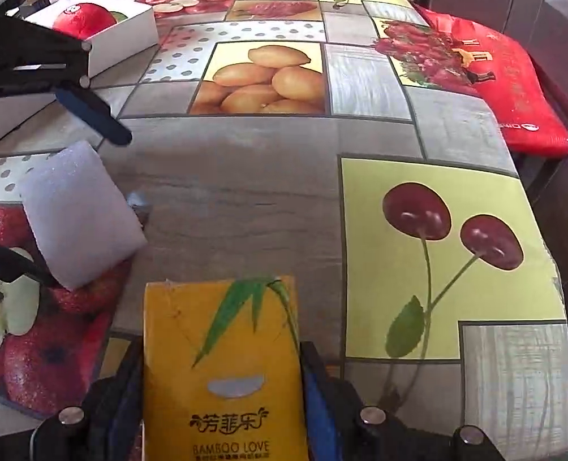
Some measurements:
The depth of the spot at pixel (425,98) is 9.5 inches.
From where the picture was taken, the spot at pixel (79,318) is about 5.6 inches away.
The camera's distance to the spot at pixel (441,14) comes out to 21.5 inches.
